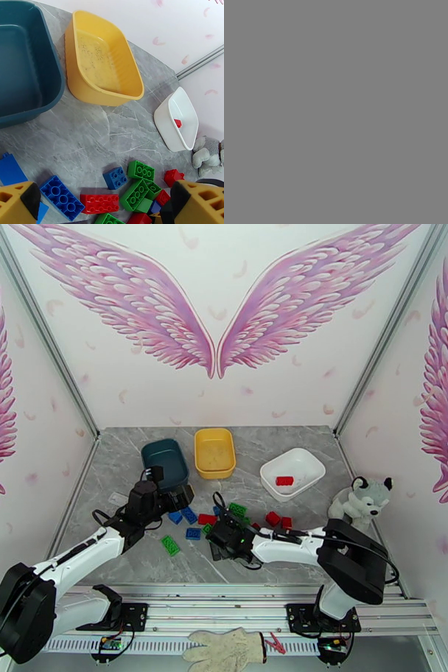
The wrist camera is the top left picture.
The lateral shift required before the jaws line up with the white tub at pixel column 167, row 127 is 16 centimeters to the right.
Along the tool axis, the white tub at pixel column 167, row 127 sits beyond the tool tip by 27 centimeters.
